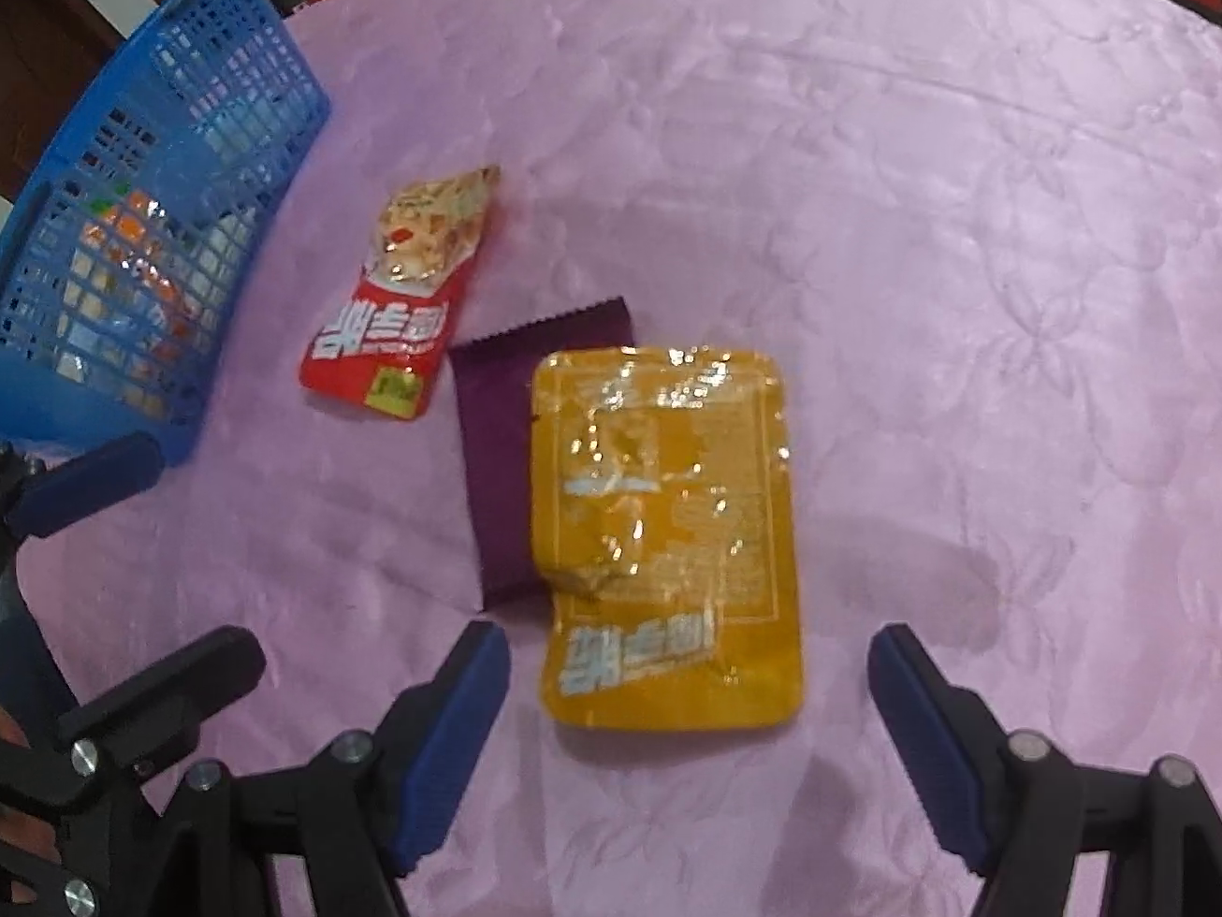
How much jaw opening does the packet at 661,452 require? Use m.
I'd say 0.056 meters.
Roughly how far is the cloth at 1087,299 from the packet at 661,452 in the actual scene? Use m.
Around 0.130 meters.
Work out how long the packet at 661,452 is. Use m.
0.086 meters or so.
